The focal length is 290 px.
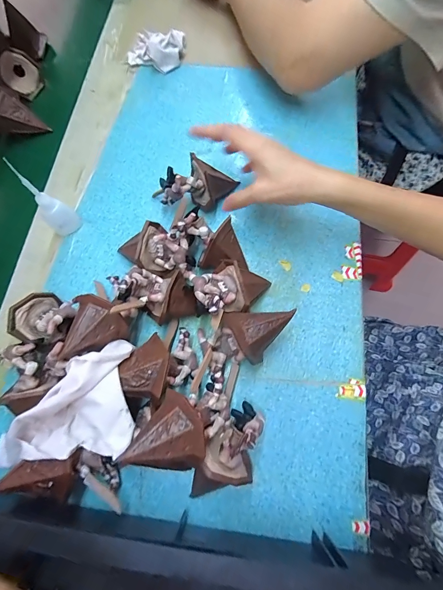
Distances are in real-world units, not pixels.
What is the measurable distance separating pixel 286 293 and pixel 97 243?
25.5 cm

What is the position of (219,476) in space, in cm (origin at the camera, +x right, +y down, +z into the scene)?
(-0.2, 15.7, 25.2)

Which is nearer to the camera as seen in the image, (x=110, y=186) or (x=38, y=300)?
(x=38, y=300)

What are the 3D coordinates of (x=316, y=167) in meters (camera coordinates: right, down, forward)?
(0.096, -0.129, 0.297)

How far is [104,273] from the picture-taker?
0.370 metres

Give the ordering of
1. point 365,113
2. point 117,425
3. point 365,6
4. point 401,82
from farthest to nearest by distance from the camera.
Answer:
point 365,113
point 401,82
point 365,6
point 117,425

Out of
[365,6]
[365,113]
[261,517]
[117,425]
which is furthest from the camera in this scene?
[365,113]

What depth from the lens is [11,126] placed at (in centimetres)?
42.5

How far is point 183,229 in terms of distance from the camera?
12.60 inches

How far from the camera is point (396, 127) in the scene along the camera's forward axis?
1.669 feet

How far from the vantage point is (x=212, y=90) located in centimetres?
46.1

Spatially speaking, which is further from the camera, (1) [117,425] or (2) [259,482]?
(2) [259,482]

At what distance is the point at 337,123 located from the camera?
42.8cm

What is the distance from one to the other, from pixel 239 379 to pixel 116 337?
0.142 m

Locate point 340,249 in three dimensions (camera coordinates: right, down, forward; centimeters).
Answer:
(15.4, -5.9, 37.7)

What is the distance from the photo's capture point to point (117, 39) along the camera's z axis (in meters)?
0.501

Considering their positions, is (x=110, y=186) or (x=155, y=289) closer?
(x=155, y=289)

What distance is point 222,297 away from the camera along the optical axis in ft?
1.035

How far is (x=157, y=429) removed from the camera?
241 mm

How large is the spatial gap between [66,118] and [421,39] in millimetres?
494

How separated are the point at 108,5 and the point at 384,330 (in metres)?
0.762

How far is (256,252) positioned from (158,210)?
146mm

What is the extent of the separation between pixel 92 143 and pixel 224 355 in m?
0.373
